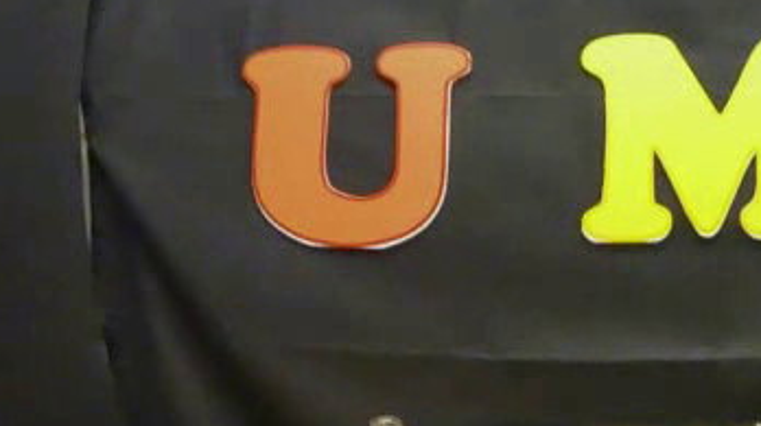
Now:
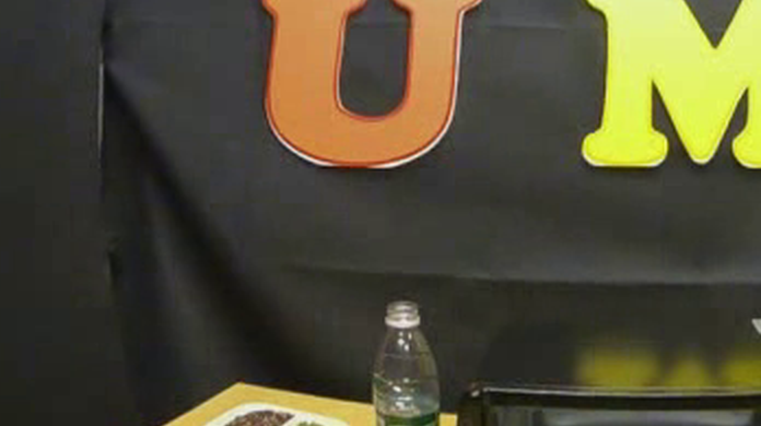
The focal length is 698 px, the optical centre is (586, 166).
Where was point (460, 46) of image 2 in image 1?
[450, 119]
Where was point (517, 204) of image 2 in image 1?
[516, 282]
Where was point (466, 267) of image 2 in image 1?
[466, 347]
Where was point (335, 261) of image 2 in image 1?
[332, 342]
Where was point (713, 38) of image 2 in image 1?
[718, 101]
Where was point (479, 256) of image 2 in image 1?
[479, 336]
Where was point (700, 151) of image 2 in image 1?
[706, 224]
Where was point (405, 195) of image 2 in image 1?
[400, 275]
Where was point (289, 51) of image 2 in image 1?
[273, 127]
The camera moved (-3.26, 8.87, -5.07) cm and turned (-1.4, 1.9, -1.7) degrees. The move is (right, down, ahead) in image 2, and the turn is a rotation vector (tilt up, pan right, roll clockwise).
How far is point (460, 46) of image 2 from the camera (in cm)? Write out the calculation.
Match in image 1: (450, 119)
Lens distortion: too large to triangulate
Depth by eye ≈ 94.7 cm
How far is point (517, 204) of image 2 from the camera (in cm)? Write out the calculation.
Match in image 1: (516, 282)
Lens distortion: too large to triangulate
Depth by eye ≈ 93.1 cm
